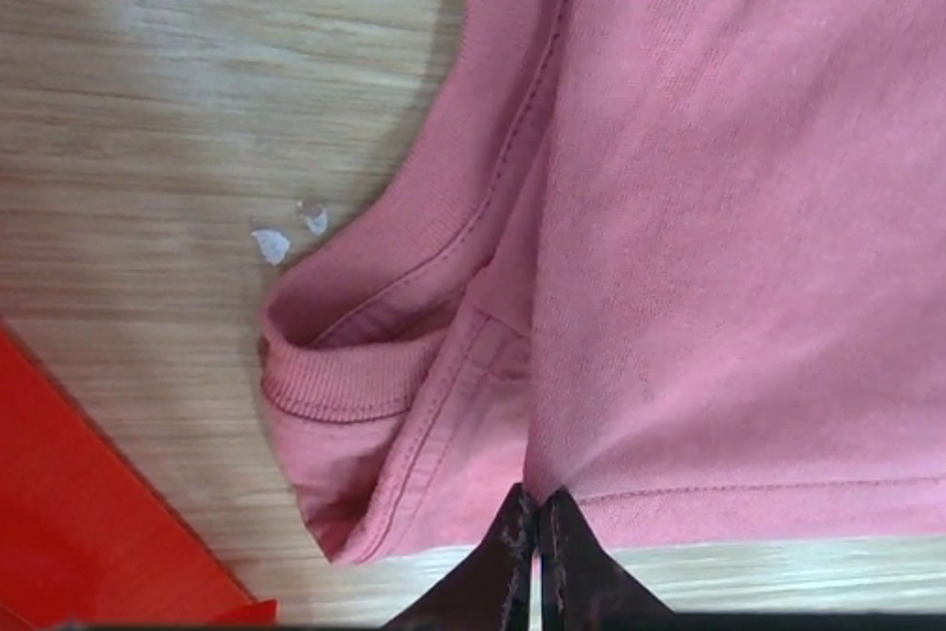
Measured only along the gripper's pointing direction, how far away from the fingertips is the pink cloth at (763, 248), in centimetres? ~3.8 cm
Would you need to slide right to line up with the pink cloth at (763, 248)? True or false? true
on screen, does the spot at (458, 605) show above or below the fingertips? below
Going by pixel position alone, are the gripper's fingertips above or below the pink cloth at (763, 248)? below
